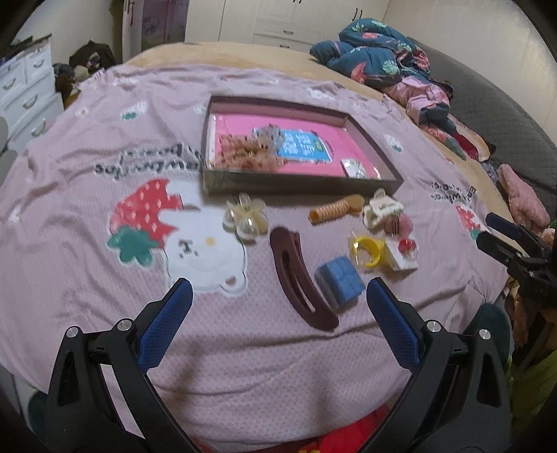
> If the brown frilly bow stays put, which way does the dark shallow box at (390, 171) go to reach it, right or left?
left
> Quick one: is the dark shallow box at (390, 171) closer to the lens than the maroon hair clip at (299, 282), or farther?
farther
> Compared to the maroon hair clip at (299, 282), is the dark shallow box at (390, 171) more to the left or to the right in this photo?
right
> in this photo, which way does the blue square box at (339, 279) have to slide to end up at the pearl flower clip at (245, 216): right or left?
left
